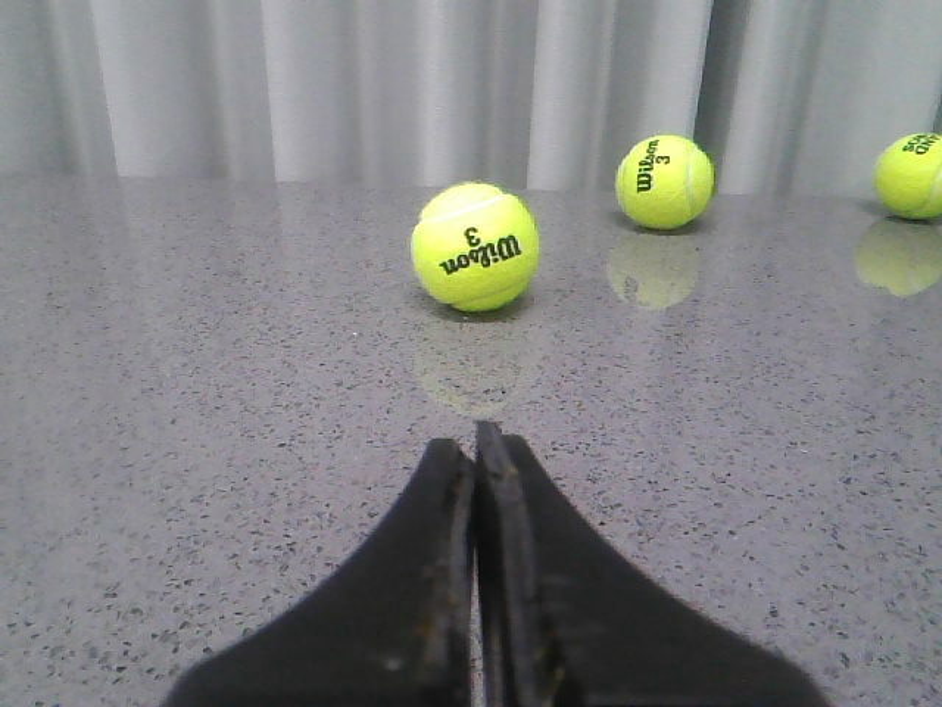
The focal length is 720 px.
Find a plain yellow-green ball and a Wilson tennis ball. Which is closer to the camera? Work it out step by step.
Plain yellow-green ball: pixel (907, 173), depth ≈ 54.8 cm
Wilson tennis ball: pixel (476, 239), depth ≈ 35.7 cm
Depths: 35.7 < 54.8
Closer: Wilson tennis ball
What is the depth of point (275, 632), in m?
0.07
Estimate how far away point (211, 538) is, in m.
0.23
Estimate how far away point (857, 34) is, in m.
0.61
